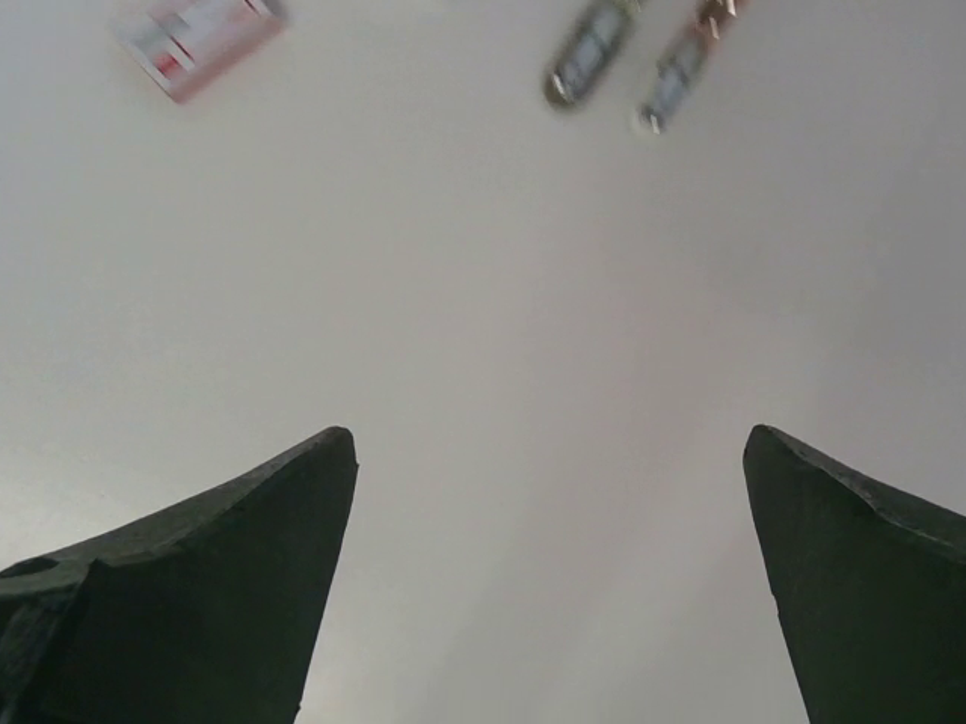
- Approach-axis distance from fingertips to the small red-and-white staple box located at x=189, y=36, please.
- 260 millimetres
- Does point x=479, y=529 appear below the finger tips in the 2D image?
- Yes
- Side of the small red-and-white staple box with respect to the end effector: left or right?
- Left
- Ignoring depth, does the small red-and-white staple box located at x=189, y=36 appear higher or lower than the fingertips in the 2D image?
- Higher
